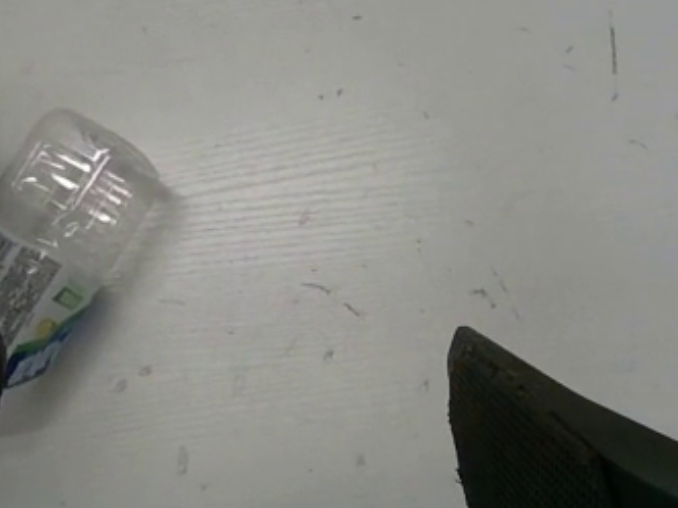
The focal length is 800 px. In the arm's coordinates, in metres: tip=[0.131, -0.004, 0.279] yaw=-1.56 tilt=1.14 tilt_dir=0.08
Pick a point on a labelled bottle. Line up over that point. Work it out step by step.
Labelled bottle: at (76, 192)
Going straight down, the gripper lands at: (322, 420)
Error right in the picture: about -0.118 m
Error up in the picture: about 0.109 m
Picture right, in the arm's axes = (cos(yaw), sin(yaw)) = (cos(-1.56), sin(-1.56)) = (0.011, -1.000)
Picture up, in the arm's axes = (-sin(yaw), cos(yaw)) = (1.000, 0.011)
Move = error right * picture right + error up * picture up = -0.118 * (0.011, -1.000) + 0.109 * (1.000, 0.011) = (0.108, 0.119) m
Goal = tip + move = (0.131, -0.004) + (0.108, 0.119) = (0.239, 0.115) m
Length of the move = sqrt(0.108^2 + 0.119^2) = 0.161 m
Lined up before the move (within 0.02 m)? 0.161 >= 0.02, so no
